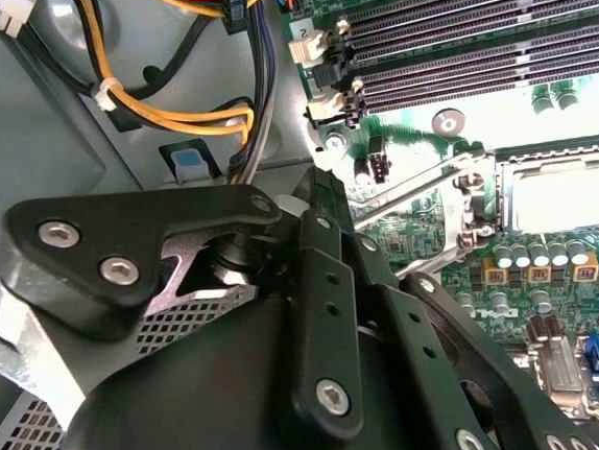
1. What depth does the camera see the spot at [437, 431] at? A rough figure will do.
The depth is 7 centimetres.
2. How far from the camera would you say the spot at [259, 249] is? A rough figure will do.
I'd say 11 centimetres.
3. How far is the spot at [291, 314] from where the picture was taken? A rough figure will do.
I'd estimate 8 centimetres.
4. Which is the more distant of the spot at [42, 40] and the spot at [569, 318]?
That would be the spot at [569, 318].
